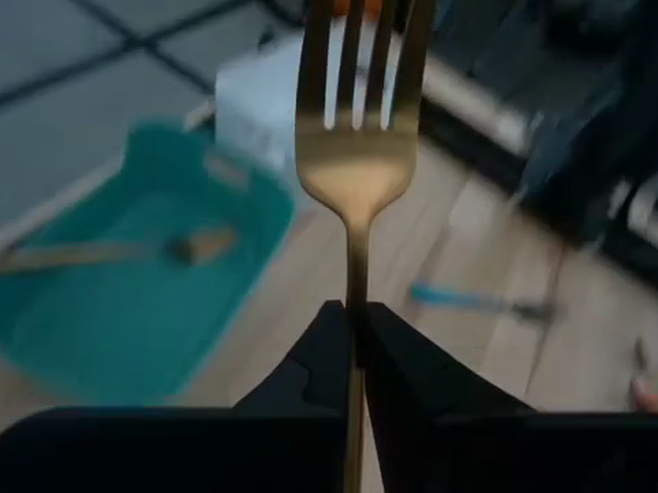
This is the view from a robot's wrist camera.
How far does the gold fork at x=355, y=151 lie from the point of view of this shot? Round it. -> About 11 centimetres
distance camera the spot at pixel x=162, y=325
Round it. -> About 33 centimetres
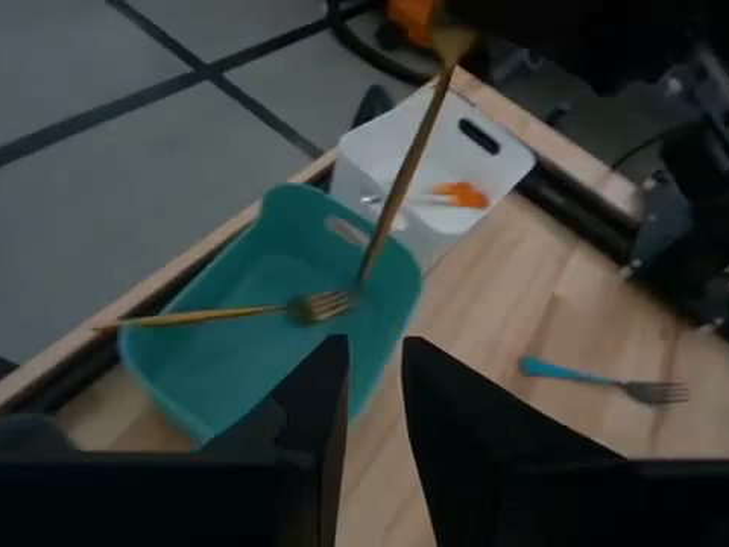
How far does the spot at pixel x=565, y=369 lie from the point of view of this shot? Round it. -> About 48 centimetres
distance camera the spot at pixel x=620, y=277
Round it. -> About 59 centimetres
